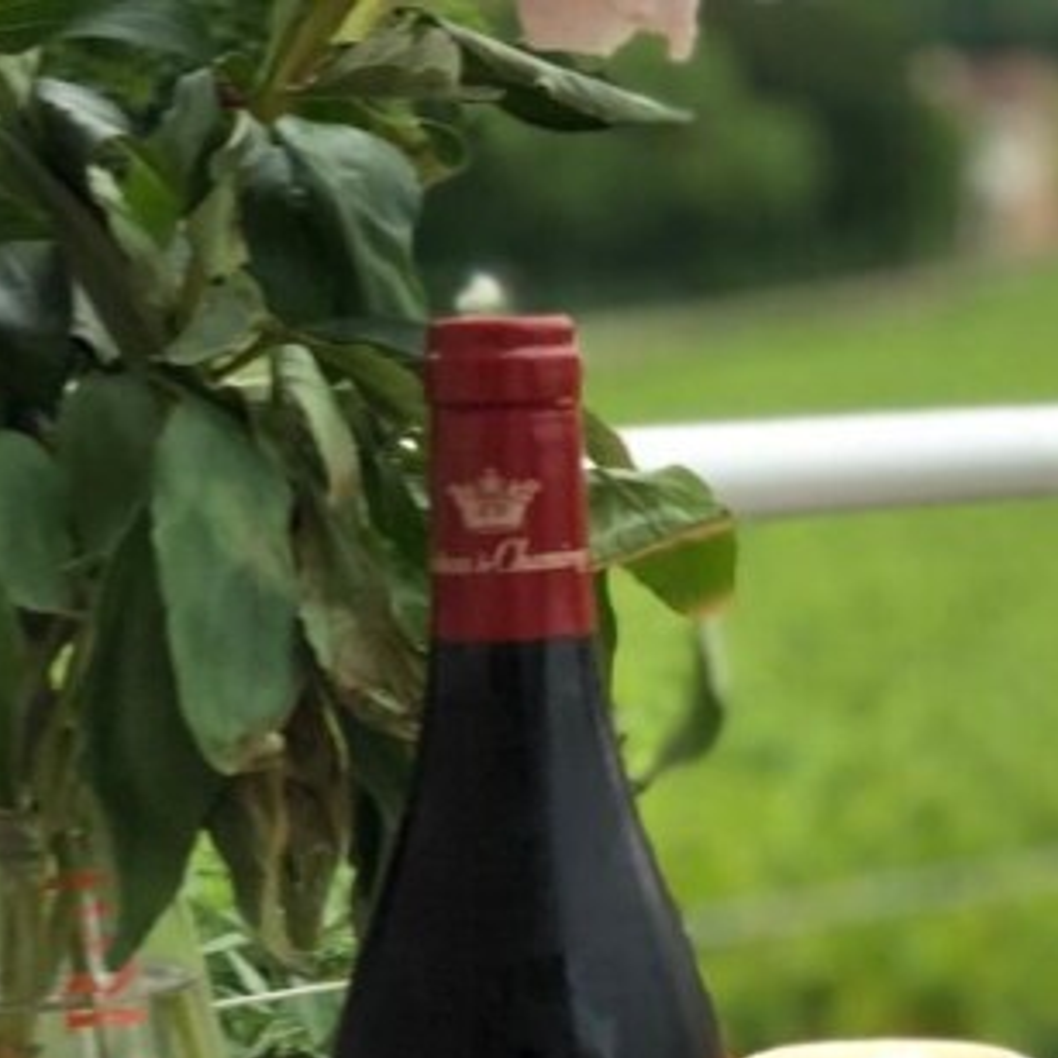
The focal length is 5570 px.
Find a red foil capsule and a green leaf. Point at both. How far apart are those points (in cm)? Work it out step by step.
Red foil capsule: at (508, 480), depth ≈ 110.6 cm
Green leaf: at (139, 746), depth ≈ 108.8 cm
Offset across the image ≈ 8.9 cm
Depth offset = 110.6 - 108.8 = 1.8 cm
Distance = sqrt(offset across the image^2 + depth offset^2) = sqrt(8.9^2 + 1.8^2) = 9.1 cm
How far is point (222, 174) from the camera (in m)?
1.115
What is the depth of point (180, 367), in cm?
111.1
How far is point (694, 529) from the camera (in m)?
1.160
